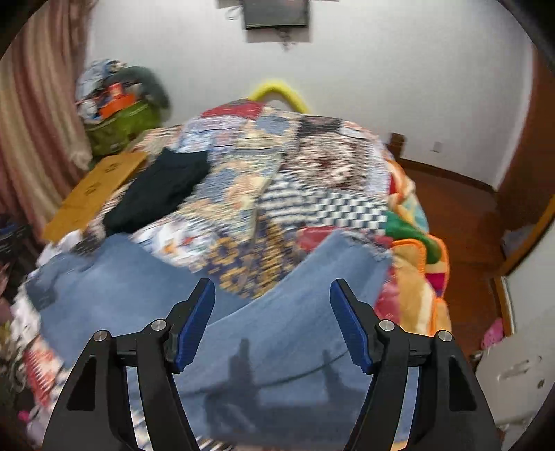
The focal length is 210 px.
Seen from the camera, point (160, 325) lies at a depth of 6.9 centimeters.
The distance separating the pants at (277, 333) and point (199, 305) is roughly 15.5 centimeters.
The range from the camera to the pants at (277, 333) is 21.5 centimeters.
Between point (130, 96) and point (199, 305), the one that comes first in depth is point (199, 305).
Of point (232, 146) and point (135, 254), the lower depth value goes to point (135, 254).
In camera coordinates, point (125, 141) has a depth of 120.9 centimeters.
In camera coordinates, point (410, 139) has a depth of 125.2 centimeters.
